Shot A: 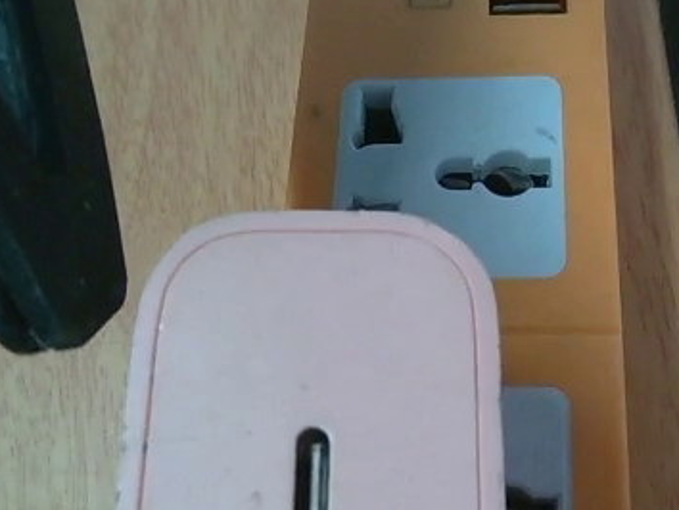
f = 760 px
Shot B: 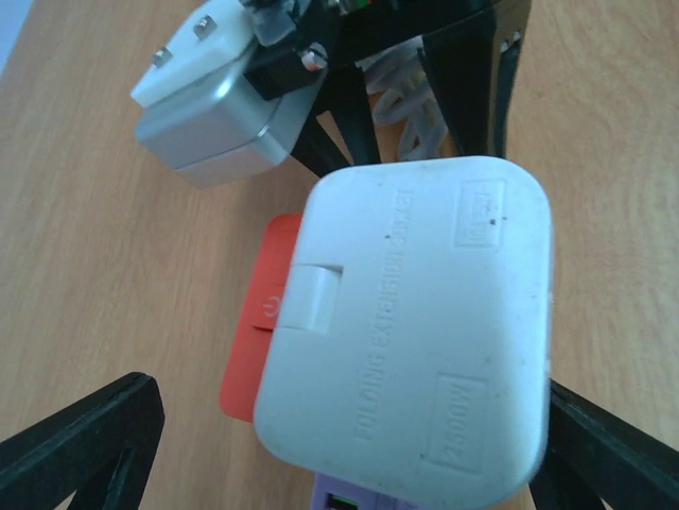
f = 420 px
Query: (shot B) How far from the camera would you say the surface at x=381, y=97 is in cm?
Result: roughly 23.5cm
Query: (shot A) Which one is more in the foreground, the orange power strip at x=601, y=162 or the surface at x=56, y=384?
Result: the orange power strip at x=601, y=162
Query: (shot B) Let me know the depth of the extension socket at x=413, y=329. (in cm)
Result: roughly 7.6cm
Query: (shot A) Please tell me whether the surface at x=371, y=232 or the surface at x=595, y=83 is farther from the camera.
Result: the surface at x=595, y=83
